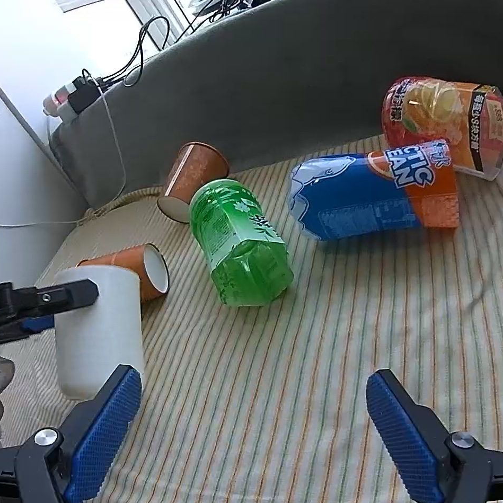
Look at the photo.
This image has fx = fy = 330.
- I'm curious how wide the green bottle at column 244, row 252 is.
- 2.1 in
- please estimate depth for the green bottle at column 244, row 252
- 8.5 in
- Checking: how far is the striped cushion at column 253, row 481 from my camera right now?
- 6.5 in
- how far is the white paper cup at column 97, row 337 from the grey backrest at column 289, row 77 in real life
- 14.6 in
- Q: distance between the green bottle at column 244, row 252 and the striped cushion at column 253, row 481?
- 5.7 in
